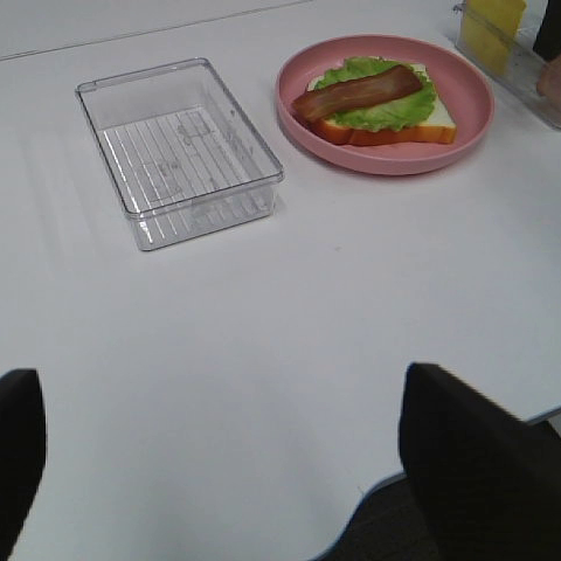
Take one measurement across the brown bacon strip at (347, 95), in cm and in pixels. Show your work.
True span ~ 12.6 cm
Edges: (296, 111), (416, 76)
Span in the image = sqrt((416 - 296)**2 + (111 - 76)**2) = 125 px
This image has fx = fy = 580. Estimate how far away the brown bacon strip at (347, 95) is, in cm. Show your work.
Depth = focal length * true span / span in the image = 580 * 12.6 / 125 = 58.5 cm
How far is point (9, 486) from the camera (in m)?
0.102
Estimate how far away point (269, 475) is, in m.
0.353
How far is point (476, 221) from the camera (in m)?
0.494
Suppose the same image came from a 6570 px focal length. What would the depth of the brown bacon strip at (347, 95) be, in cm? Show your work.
Depth = focal length * true span / span in the image = 6570 * 12.6 / 125 = 662.3 cm
